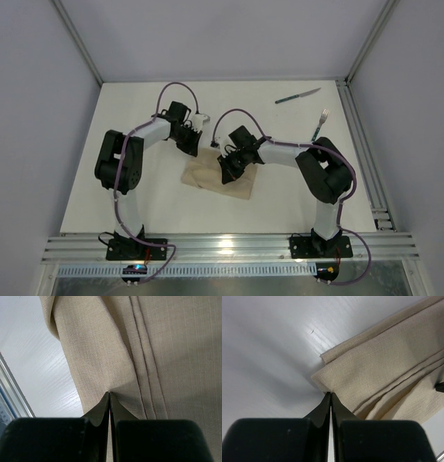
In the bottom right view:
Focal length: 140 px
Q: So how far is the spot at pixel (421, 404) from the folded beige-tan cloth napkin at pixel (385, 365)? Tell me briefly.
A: Straight line: 92 mm.
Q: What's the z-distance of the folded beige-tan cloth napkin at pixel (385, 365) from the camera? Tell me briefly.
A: About 157 mm from the camera.
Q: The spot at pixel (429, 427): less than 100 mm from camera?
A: Nope
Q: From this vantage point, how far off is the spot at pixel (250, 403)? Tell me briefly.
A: About 132 mm.
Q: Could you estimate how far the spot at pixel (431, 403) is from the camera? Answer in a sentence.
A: I'd estimate 202 mm.
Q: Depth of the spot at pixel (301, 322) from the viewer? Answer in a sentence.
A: The spot at pixel (301, 322) sits about 118 mm away.
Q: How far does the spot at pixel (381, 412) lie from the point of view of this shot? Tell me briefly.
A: About 178 mm.
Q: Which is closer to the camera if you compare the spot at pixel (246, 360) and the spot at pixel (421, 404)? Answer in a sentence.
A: The spot at pixel (246, 360) is nearer the lens.
